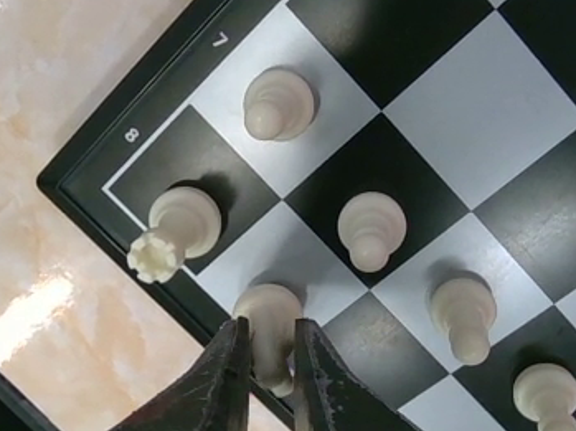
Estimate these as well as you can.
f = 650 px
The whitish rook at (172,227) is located 3.3 cm from the end effector's fingertips.
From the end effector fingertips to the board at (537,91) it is 7.9 cm.
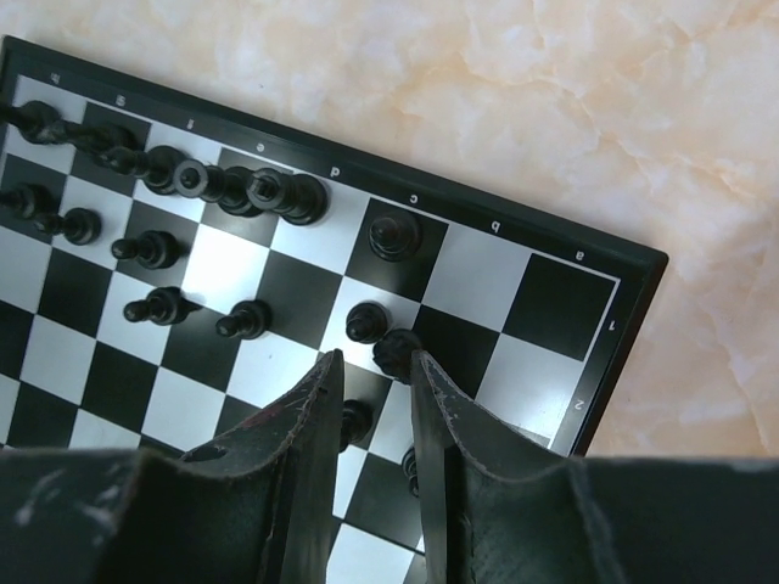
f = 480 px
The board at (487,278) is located 5.5 cm from the end effector's fingertips.
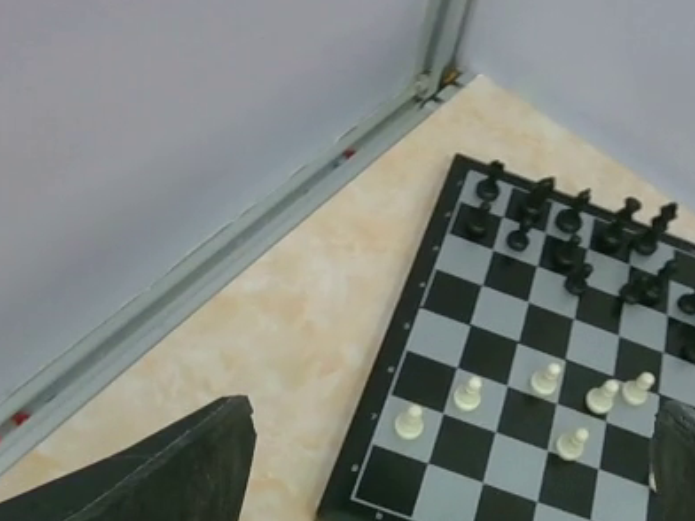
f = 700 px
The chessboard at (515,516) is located 23.8 cm from the end effector's fingertips.
